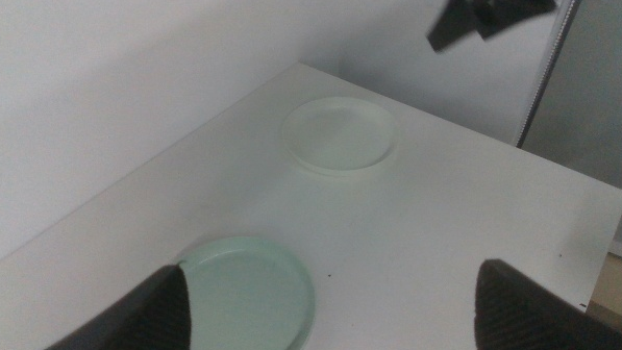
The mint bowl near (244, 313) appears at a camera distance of 56.8 centimeters.
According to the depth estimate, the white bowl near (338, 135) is 78.1 centimeters from the camera.
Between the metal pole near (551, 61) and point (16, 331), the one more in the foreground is point (16, 331).
